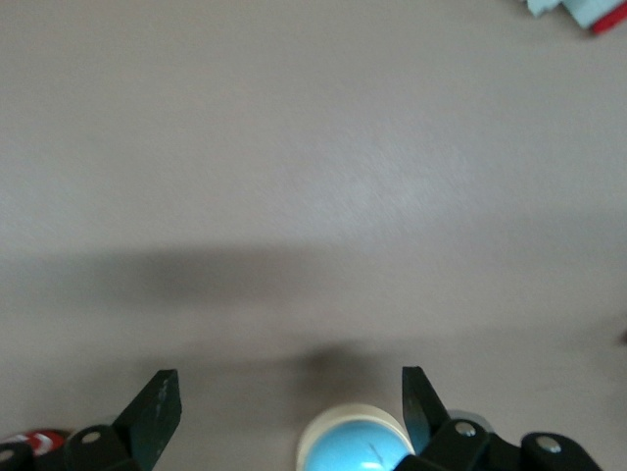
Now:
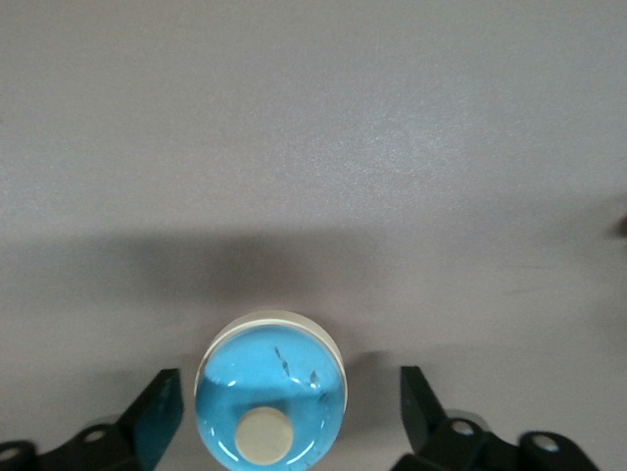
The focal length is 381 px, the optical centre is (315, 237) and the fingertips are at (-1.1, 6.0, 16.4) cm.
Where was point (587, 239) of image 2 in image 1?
[599, 347]
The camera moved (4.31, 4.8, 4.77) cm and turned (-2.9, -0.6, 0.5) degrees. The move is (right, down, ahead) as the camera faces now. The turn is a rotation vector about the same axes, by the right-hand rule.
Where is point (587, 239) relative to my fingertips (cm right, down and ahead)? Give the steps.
Match in image 1: (599, 347)
Lens distortion: small
Without the rotation = (599, 347) rotated by (2.9, 0.6, -0.5) degrees = (602, 325)
Disparity in y = 325 - 239 = 86 px
Pixels from centre = 325 - 237 = 88 px
Depth = (focal length * move down - pixels from centre * move ahead) / disparity = (381 * 4.8 - 88 * 4.77) / 86 = (1828.8 - 419.76) / 86 = 1409.04 / 86 = 16.4 cm
Right of the camera ~ 11.9 cm
Down from the camera ~ 0.1 cm
From the fingertips = (right, down, depth) - fingertips = (11.9, 0.1, 16.4) - (-1.1, 6.0, 16.4) = (13.0, -5.9, 0.0) cm
Would closing now pinch that exact spot? no
